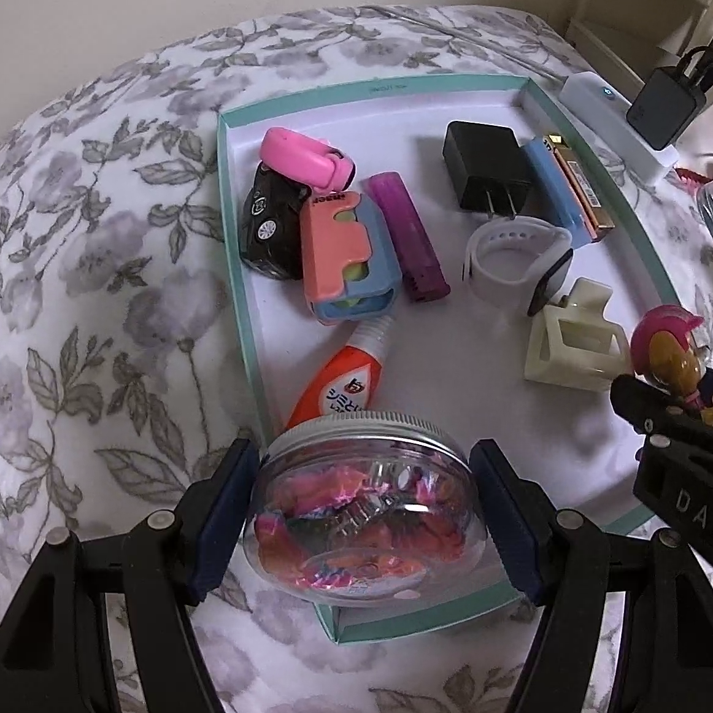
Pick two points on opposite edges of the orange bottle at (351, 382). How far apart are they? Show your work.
True size: about 2.4 cm
Edges: (326, 363), (371, 398)
Size in the image = sqrt((371 - 326)^2 + (398 - 363)^2) = 57 px
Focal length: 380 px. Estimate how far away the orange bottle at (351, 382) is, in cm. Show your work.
Distance from the camera = focal length * true size / size in the image = 380 * 2.4 / 57 = 16.0 cm
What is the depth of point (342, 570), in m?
0.084
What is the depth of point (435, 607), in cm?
13.1
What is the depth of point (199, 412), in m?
0.173
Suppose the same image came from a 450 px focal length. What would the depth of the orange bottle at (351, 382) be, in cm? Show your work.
Distance from the camera = focal length * true size / size in the image = 450 * 2.4 / 57 = 18.9 cm
